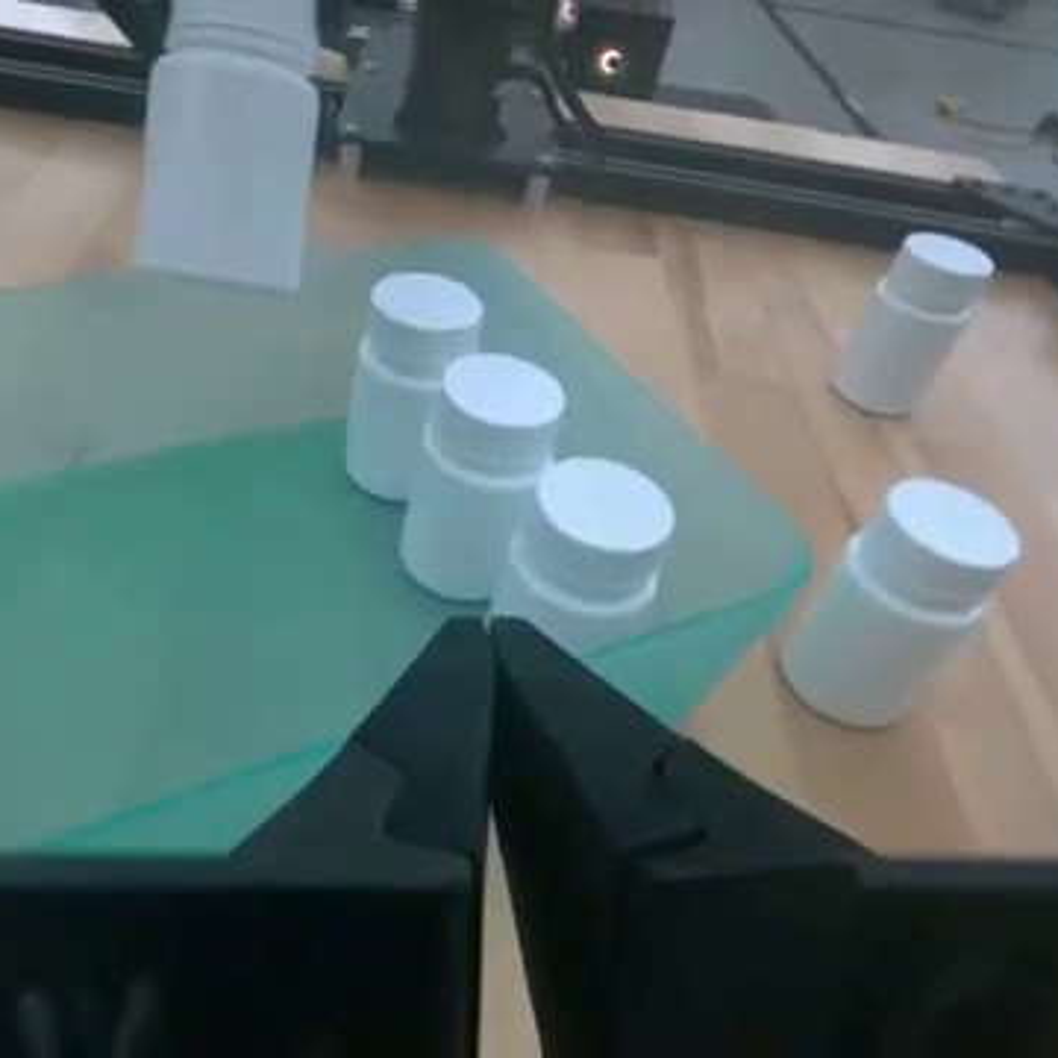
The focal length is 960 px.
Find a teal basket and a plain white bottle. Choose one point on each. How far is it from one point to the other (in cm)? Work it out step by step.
Teal basket: pixel (51, 615), depth ≈ 28.3 cm
Plain white bottle: pixel (233, 104), depth ≈ 21.6 cm
Difference in the image plane ≈ 13.7 cm
Depth difference = 28.3 − 21.6 = 6.7 cm
Total distance = √(difference in the image plane² + depth difference²) = √(13.7² + 6.7²) = 15.3 cm
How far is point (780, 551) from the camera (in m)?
0.251
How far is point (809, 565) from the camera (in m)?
0.244
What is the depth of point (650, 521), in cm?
24.1
